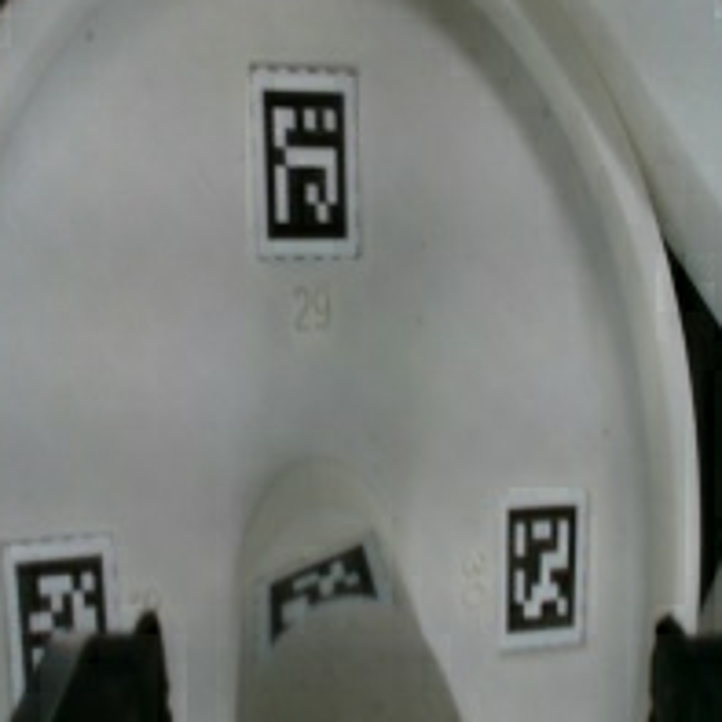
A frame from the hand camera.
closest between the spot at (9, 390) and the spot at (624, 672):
the spot at (9, 390)
